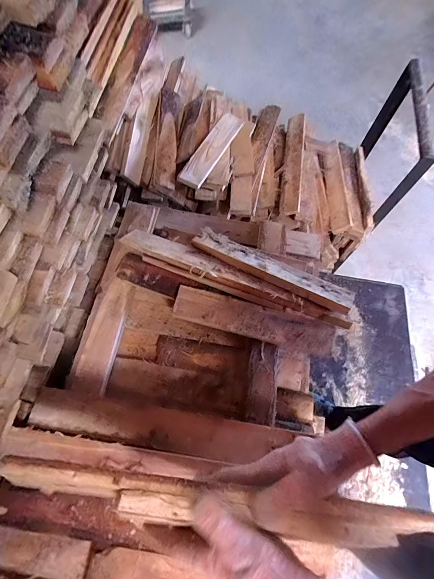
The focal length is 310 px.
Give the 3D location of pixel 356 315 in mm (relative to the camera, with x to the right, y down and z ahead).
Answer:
(525, 98, 1164)

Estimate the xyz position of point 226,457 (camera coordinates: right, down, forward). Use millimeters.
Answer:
(16, 276, 509)

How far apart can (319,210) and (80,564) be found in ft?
3.542

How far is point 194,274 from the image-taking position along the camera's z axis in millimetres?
614

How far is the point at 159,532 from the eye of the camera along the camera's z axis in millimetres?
348

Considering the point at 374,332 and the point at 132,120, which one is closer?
the point at 132,120

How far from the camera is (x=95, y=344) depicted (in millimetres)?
591

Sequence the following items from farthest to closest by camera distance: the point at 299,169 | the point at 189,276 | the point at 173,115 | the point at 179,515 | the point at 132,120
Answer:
the point at 299,169, the point at 173,115, the point at 132,120, the point at 189,276, the point at 179,515

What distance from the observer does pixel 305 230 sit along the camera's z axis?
105.4cm

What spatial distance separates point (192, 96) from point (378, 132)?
723 mm

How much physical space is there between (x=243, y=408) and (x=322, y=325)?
0.222m

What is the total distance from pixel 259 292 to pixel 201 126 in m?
0.684

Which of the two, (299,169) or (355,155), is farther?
(355,155)

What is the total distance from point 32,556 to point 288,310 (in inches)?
21.81

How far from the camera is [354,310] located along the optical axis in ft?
3.818

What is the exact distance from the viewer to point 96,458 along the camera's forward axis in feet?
1.570

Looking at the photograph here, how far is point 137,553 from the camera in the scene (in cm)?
43.9

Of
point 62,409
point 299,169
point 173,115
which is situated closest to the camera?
point 62,409

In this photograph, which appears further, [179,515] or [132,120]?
[132,120]

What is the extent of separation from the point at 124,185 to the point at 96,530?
2.828 feet

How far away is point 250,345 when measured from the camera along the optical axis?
0.643m

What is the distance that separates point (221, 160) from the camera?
929mm

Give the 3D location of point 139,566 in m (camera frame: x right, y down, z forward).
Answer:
(-0.107, 0.386, 0.432)
